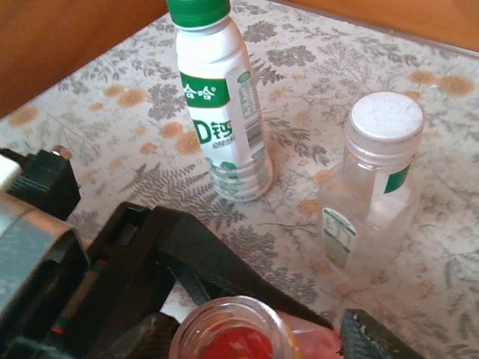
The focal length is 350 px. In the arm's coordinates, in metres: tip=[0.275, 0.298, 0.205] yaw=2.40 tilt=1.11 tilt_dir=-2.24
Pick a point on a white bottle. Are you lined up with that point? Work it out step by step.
White bottle: at (213, 60)
Where the gripper would land if it went straight down: (256, 328)
Gap right in the picture: about -0.030 m
Gap up in the picture: about 0.193 m
Picture right, in the arm's axes = (cos(yaw), sin(yaw)) = (cos(2.40), sin(2.40)) = (-0.737, 0.675)
Picture up, in the arm's axes = (-sin(yaw), cos(yaw)) = (-0.675, -0.737)
Move = gap right * picture right + gap up * picture up = -0.030 * (-0.737, 0.675) + 0.193 * (-0.675, -0.737) = (-0.108, -0.162) m
New position = tip + move = (0.275, 0.298) + (-0.108, -0.162) = (0.167, 0.136) m
Length of the move = sqrt((-0.108)^2 + (-0.162)^2) = 0.195 m
Lined up (within 0.02 m)? 0.195 >= 0.02, so no
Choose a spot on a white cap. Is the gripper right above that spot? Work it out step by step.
White cap: at (386, 122)
Where the gripper would land if it went straight down: (256, 328)
Gap right in the picture: about 0.066 m
Gap up in the picture: about 0.113 m
Picture right, in the arm's axes = (cos(yaw), sin(yaw)) = (cos(2.40), sin(2.40)) = (-0.737, 0.675)
Picture up, in the arm's axes = (-sin(yaw), cos(yaw)) = (-0.675, -0.737)
Move = gap right * picture right + gap up * picture up = 0.066 * (-0.737, 0.675) + 0.113 * (-0.675, -0.737) = (-0.125, -0.039) m
New position = tip + move = (0.275, 0.298) + (-0.125, -0.039) = (0.150, 0.259) m
Length of the move = sqrt((-0.125)^2 + (-0.039)^2) = 0.131 m
Lined up (within 0.02 m)? 0.131 >= 0.02, so no
